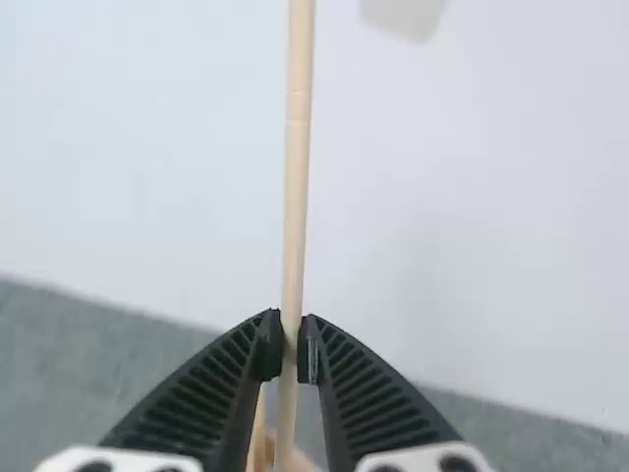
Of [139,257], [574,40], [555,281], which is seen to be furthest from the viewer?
[139,257]

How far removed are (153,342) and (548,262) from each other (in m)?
0.394

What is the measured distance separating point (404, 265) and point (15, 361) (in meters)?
0.375

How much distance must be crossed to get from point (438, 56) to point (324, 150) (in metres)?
0.114

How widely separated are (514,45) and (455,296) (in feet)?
0.767

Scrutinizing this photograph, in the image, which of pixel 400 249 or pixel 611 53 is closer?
pixel 611 53

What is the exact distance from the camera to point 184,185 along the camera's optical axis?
16.35 inches

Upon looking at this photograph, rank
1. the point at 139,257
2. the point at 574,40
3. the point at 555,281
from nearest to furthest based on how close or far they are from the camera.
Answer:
the point at 574,40
the point at 555,281
the point at 139,257

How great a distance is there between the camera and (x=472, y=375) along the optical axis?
50.1cm

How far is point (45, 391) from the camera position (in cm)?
39.2

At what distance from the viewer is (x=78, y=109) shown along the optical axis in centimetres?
38.7

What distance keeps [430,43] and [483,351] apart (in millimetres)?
321

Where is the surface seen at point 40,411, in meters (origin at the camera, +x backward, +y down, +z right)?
(-0.377, 0.149, -0.241)

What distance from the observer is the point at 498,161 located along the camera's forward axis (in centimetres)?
36.0

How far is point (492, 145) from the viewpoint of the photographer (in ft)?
1.161

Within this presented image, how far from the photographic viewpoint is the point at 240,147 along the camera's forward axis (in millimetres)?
386

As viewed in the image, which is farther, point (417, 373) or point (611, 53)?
point (417, 373)

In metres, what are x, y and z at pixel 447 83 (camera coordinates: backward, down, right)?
(-0.332, -0.115, 0.092)

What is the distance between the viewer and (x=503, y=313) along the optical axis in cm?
44.7

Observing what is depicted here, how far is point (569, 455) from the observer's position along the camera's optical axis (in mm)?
451

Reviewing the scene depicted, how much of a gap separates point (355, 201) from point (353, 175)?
0.025 metres

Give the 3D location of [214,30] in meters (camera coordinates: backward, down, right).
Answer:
(-0.335, -0.155, -0.083)

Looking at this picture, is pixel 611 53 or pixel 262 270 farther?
pixel 262 270
